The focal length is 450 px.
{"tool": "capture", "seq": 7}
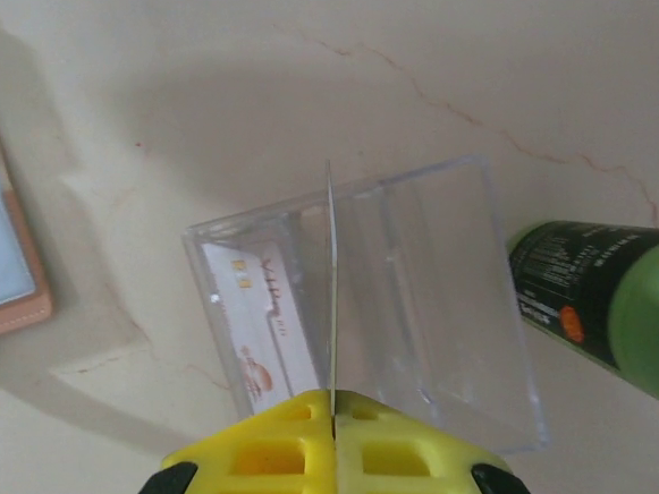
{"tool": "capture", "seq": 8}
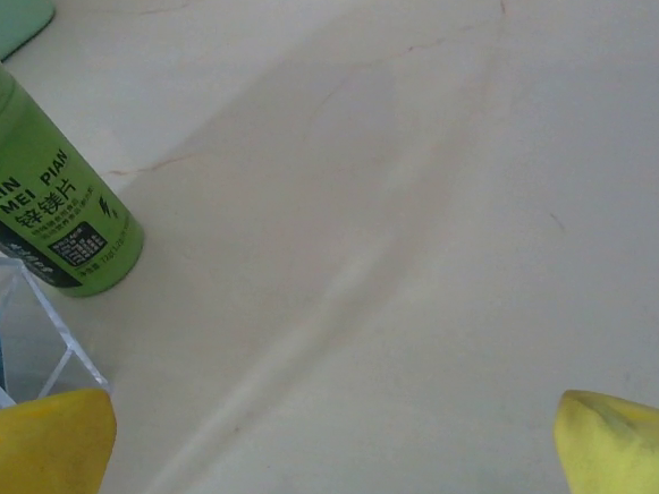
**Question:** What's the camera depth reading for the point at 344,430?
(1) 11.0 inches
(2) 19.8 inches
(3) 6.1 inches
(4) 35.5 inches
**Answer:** 3

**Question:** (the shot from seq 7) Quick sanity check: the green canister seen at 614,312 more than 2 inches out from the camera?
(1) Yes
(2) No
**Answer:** 1

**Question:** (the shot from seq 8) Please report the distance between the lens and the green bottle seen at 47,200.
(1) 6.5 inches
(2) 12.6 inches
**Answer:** 1

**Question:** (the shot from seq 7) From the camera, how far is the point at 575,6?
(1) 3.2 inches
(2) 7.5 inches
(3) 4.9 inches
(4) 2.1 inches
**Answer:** 2

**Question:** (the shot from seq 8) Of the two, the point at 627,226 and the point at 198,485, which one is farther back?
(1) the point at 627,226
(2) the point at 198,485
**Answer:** 1

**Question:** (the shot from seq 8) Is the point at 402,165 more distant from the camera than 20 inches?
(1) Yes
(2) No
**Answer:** 2

